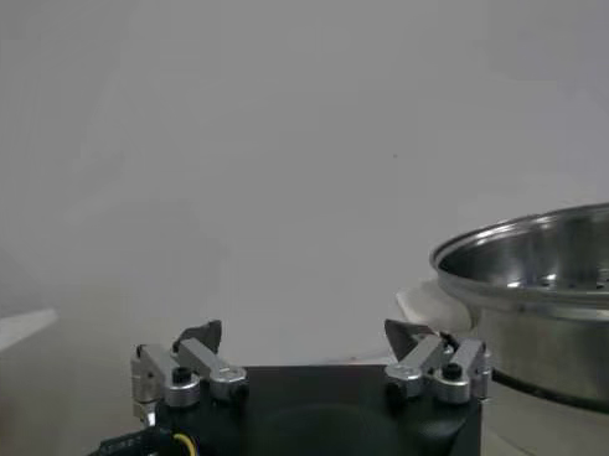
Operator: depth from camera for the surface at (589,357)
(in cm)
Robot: ~24 cm
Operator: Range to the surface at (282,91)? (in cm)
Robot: ~65 cm
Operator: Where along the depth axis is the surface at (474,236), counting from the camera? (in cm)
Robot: ~44 cm
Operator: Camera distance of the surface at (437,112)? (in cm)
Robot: ~65 cm
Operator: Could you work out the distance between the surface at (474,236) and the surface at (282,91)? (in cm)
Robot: ~37 cm
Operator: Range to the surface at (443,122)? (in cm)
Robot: ~66 cm
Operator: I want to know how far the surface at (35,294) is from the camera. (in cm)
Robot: ~68 cm
